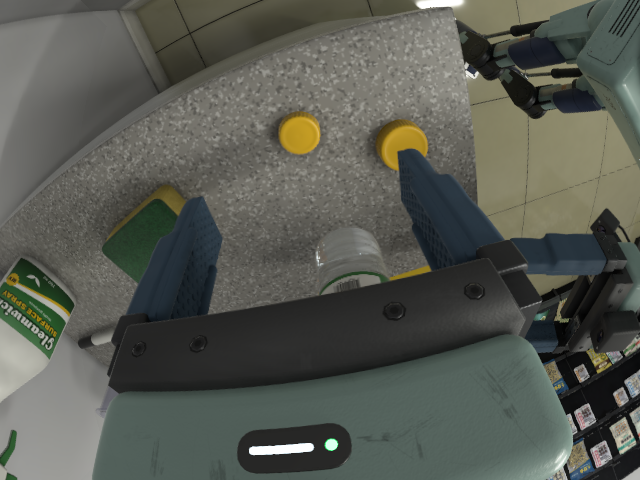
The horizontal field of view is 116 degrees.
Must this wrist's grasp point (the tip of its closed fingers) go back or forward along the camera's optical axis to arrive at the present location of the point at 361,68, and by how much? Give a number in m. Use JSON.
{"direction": "forward", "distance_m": 0.052}

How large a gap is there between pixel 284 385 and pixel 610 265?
0.766 feet

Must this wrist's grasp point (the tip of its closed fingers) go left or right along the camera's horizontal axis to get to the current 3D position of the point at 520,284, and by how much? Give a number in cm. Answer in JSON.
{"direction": "right", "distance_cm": 6.0}

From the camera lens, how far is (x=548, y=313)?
1908 mm

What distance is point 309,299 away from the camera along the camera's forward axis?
6.9 cm

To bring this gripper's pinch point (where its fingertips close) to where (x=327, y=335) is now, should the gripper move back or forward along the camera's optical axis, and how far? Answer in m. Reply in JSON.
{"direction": "back", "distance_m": 0.091}

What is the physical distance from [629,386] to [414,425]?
9.172 feet

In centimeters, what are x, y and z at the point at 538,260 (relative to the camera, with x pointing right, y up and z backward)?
(14.7, -1.4, -17.6)

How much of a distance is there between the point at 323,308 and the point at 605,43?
50.9 cm

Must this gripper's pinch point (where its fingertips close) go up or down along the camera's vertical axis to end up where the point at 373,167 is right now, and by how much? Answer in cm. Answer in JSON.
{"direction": "up", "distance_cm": 3.9}

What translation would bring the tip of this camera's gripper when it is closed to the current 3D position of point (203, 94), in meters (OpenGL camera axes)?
(-0.078, 0.087, -0.054)

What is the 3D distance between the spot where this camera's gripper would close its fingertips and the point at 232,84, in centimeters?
11.9

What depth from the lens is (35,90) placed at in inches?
15.52

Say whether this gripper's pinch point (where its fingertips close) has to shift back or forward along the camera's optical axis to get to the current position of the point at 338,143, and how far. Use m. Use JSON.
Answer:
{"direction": "forward", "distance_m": 0.089}

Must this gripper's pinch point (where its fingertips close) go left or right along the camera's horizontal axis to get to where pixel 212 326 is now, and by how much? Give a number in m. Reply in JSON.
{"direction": "left", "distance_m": 0.017}

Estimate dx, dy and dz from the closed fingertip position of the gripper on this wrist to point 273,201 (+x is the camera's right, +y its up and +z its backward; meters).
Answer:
(-0.032, 0.012, -0.118)

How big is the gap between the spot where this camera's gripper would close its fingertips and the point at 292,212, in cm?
12.8

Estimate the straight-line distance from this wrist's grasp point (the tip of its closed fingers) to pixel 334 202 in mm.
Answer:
126

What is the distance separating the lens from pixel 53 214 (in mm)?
253

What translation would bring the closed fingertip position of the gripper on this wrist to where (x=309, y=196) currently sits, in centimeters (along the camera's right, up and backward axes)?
(-0.1, 1.6, -11.8)
